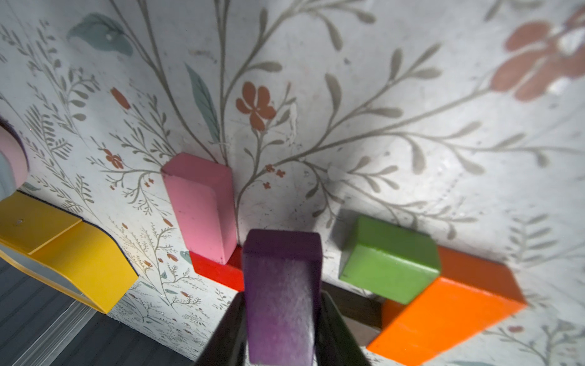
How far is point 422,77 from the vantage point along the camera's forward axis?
5.9cm

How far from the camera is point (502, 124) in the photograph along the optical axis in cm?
6.0

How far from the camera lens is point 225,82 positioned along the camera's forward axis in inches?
2.99

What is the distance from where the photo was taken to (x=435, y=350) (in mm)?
114

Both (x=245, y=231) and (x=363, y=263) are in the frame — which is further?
(x=245, y=231)

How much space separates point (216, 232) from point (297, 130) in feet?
0.22

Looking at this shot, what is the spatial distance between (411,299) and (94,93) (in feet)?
0.56

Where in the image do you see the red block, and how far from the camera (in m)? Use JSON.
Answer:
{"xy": [219, 269], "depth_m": 0.136}

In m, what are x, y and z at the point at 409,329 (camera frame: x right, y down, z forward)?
(0.059, 0.069, 0.109)

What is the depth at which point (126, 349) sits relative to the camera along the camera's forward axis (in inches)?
22.96

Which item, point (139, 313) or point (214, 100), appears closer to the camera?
point (214, 100)

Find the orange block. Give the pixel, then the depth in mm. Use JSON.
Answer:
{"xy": [450, 308], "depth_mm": 90}

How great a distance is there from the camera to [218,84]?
0.252 ft

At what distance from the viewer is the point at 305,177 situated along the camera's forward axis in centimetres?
9.0

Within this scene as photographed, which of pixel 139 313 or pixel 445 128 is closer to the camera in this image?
pixel 445 128

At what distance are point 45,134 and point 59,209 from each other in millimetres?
104

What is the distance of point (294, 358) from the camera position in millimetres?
88

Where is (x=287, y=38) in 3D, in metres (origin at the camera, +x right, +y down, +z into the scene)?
(-0.002, -0.040, 0.062)

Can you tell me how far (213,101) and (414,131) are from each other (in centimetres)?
7.2
